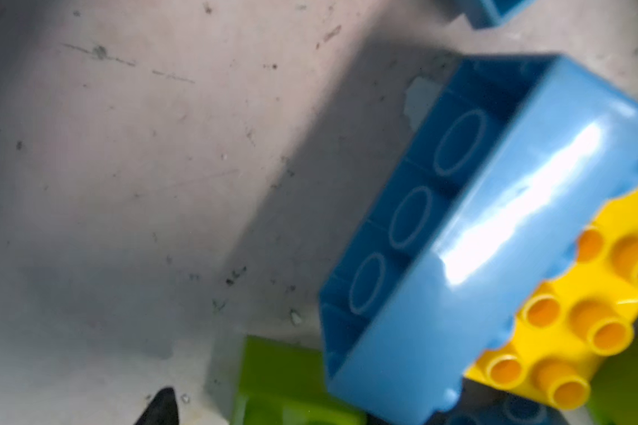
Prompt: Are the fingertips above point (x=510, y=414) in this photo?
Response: yes

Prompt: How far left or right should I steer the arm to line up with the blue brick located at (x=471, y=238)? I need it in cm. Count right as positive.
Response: 3.3

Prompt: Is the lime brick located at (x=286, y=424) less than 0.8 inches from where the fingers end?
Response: yes

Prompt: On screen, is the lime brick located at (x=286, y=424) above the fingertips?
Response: no

